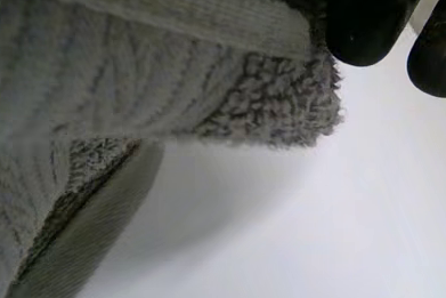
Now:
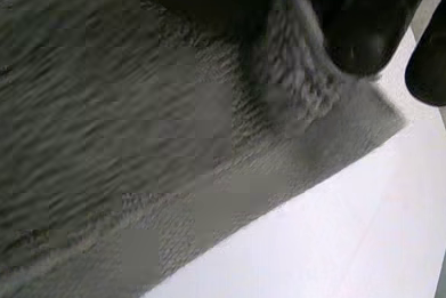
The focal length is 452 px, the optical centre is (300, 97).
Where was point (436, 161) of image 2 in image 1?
out of view
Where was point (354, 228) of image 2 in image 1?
out of view
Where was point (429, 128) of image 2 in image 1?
out of view
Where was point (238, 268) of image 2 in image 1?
out of view
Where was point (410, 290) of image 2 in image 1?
out of view
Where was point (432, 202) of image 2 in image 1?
out of view
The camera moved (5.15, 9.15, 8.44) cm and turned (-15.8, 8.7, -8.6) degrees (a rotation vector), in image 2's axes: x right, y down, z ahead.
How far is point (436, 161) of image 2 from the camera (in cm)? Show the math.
Match in image 1: out of view, so can't triangulate
Estimated depth ~ 52.2 cm
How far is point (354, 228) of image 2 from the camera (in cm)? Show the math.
Match in image 1: out of view, so can't triangulate
Estimated depth ~ 30.6 cm
